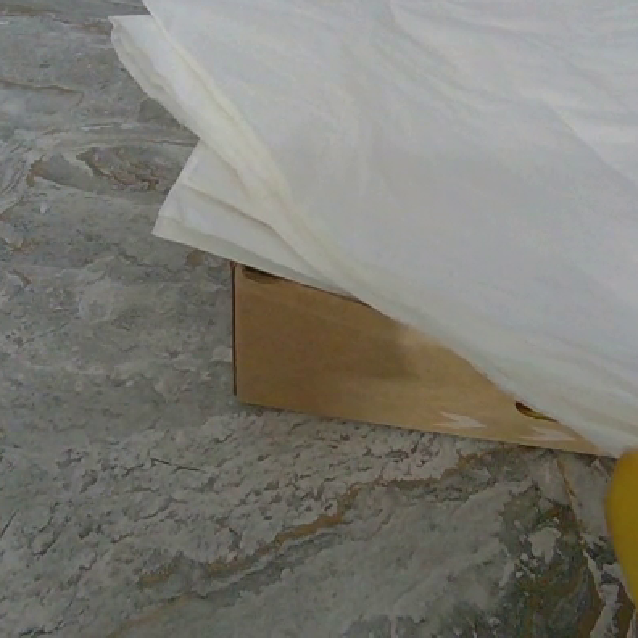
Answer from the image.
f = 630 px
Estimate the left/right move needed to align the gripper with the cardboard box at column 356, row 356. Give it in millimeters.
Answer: Best guess: 13 mm to the right.
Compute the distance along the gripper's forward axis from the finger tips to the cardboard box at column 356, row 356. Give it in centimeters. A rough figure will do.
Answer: 5 cm ahead.
